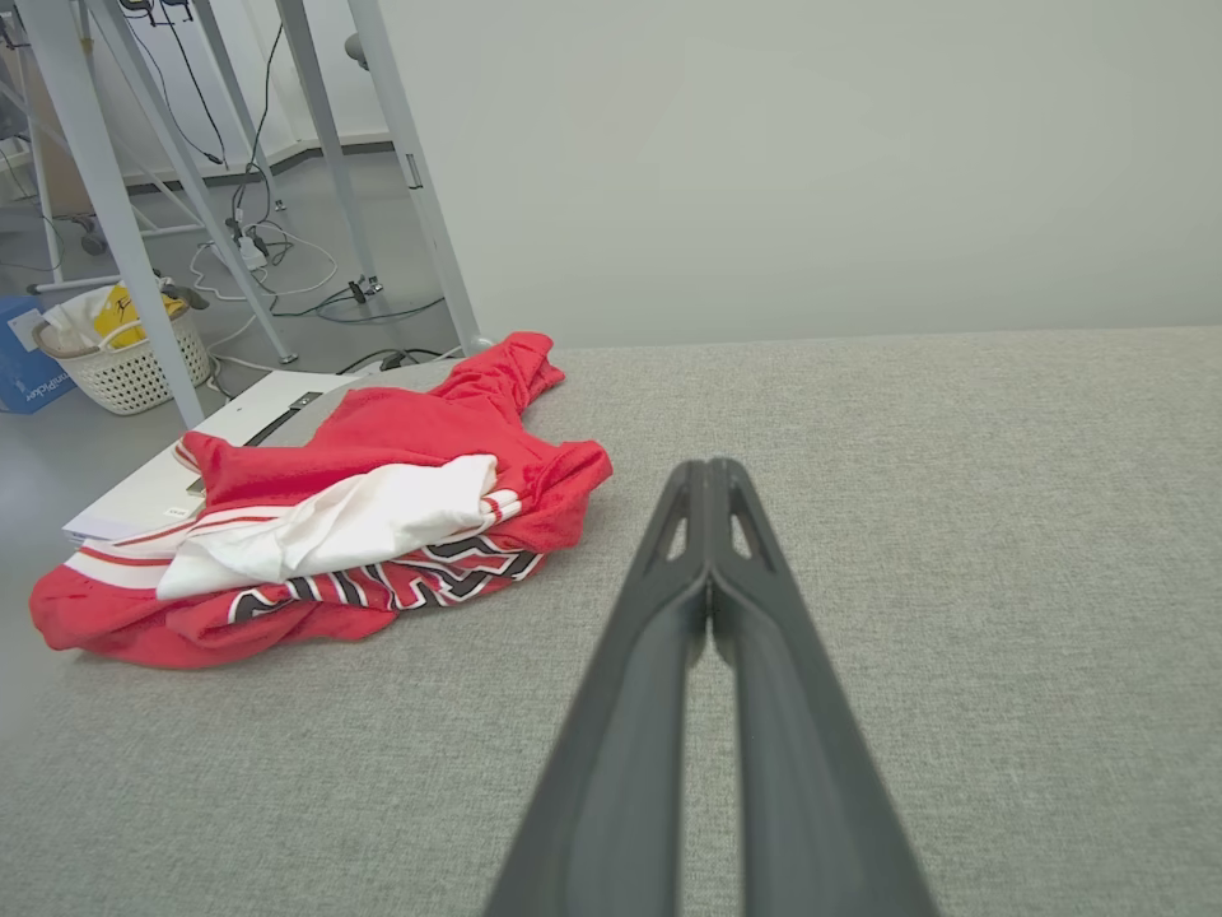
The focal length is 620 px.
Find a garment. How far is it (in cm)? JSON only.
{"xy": [303, 513], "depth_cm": 25.6}
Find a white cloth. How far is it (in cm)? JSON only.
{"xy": [405, 507], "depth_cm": 25.5}
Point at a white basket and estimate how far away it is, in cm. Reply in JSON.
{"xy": [116, 377], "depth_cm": 111.9}
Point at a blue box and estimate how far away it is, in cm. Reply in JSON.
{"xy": [19, 377], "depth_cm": 117.5}
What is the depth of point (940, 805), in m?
0.20
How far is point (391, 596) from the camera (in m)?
0.27
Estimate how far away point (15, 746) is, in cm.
25.3
